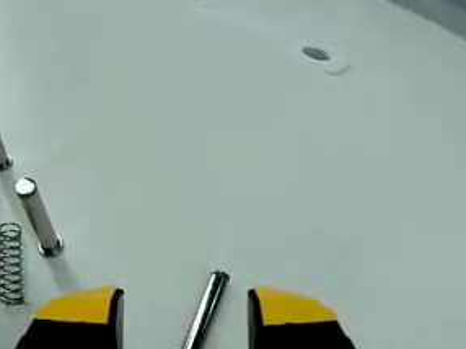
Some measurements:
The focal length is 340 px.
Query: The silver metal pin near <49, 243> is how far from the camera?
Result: Its depth is about 18.6 cm.
